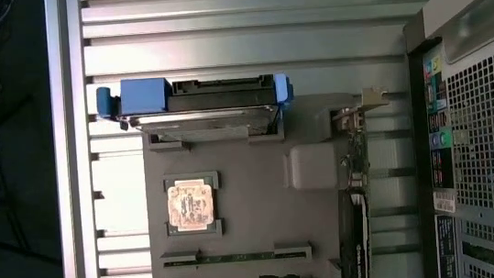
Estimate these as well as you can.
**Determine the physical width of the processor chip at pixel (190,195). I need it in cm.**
About 4.3 centimetres.

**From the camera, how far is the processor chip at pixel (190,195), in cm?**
It's about 34.9 centimetres away.

